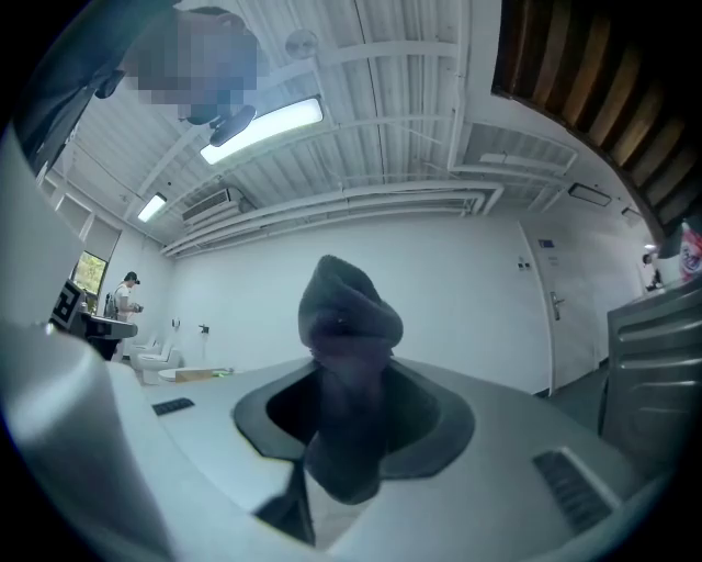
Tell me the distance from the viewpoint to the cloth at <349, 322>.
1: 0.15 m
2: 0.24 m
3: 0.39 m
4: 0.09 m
4

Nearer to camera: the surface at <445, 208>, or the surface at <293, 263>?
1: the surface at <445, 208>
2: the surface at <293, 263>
1

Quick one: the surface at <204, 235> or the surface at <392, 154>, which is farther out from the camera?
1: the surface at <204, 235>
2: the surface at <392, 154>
1

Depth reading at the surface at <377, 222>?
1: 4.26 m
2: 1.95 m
2

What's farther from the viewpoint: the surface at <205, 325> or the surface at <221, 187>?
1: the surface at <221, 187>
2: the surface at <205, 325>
2

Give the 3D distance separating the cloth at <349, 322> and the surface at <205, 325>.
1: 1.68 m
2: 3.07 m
2

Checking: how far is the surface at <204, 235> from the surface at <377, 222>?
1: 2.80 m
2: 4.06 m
1

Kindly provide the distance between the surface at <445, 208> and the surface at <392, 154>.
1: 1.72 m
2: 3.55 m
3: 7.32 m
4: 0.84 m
4

